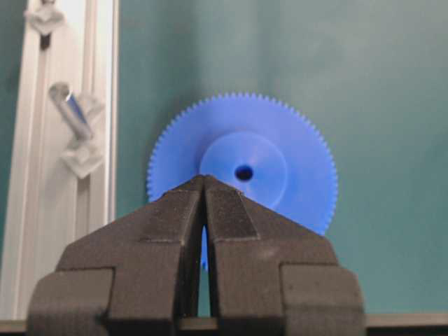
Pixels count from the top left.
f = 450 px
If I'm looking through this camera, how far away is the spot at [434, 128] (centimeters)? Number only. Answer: 31.4
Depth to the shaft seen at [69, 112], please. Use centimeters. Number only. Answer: 24.4
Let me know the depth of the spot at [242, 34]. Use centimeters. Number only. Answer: 33.8
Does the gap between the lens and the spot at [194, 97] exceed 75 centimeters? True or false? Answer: false
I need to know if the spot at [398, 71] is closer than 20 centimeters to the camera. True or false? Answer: false
